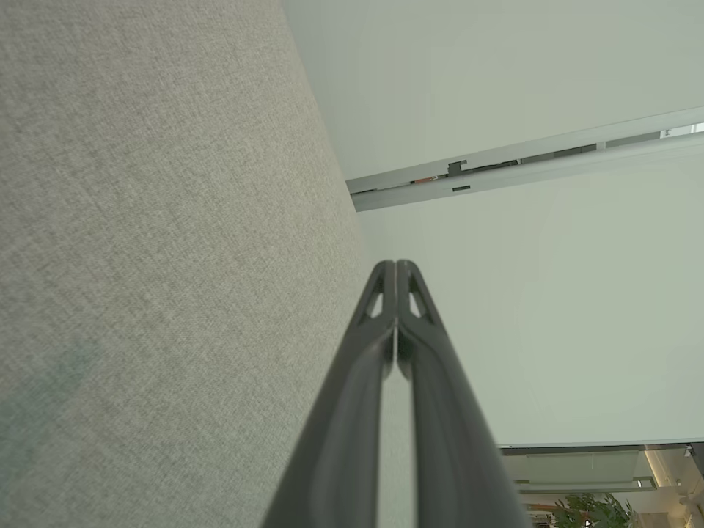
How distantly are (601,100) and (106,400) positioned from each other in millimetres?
727

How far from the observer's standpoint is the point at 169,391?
170mm

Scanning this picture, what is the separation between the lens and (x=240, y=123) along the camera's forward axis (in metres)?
0.240

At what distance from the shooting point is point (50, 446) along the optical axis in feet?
0.422

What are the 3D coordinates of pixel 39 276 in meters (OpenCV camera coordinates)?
(-0.108, 0.004, 0.131)

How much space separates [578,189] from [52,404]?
2.491ft

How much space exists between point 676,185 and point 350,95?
62.1 centimetres

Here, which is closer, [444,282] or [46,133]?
[46,133]

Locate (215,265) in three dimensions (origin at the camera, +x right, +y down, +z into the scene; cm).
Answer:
(-7.4, 0.0, 20.3)

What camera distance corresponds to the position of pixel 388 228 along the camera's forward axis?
0.778 meters

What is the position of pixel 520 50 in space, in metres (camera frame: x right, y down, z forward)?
(0.270, -0.344, 0.537)

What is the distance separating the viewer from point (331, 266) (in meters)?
0.335

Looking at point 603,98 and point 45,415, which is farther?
point 603,98

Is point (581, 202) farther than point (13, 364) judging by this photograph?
Yes

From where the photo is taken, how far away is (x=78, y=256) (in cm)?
14.2

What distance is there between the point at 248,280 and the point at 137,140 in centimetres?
9.4

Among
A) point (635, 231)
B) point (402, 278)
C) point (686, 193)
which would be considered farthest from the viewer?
point (635, 231)

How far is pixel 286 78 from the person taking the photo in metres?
0.311

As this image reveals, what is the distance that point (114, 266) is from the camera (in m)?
0.154

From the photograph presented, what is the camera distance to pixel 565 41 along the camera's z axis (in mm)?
515

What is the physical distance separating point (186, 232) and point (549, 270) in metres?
0.760

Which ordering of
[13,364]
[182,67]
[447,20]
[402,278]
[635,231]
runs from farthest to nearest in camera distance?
[635,231], [447,20], [182,67], [13,364], [402,278]

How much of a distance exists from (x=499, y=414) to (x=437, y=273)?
1.831 feet
